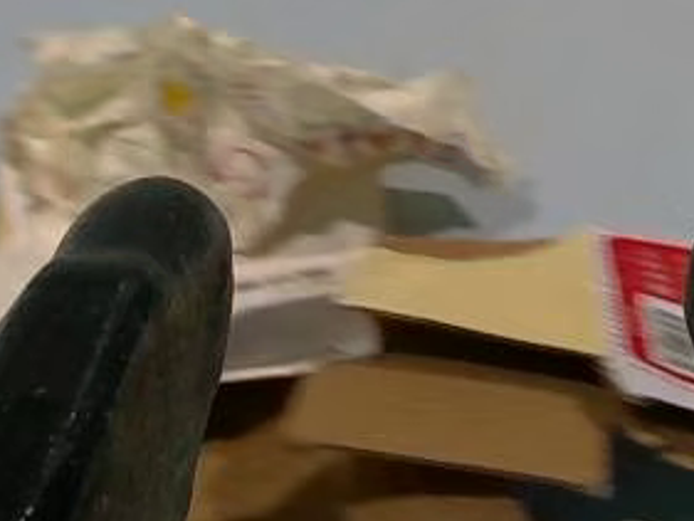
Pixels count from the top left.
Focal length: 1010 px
more remote of the spot at pixel (507,327) and the spot at pixel (233,82) - The spot at pixel (233,82)
closer to camera (the spot at pixel (611,240) vs the spot at pixel (586,171)) - The spot at pixel (611,240)
farther of the spot at pixel (85,440) and the spot at pixel (176,487) - The spot at pixel (176,487)
distance from camera to the spot at pixel (314,411) - 0.192 m
point-to-point distance the spot at pixel (507,327)–the spot at pixel (176,487) - 0.123 m
